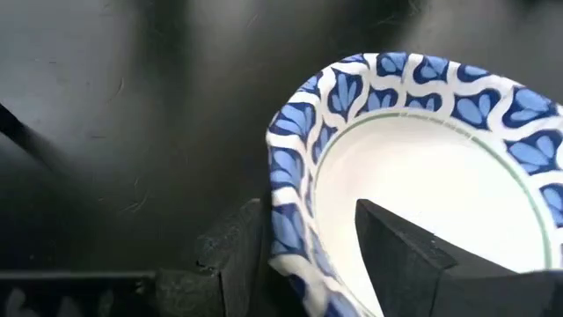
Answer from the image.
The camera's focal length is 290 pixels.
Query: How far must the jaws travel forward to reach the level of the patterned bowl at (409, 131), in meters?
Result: around 0.073 m
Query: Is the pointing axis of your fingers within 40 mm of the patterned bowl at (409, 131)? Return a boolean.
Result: false
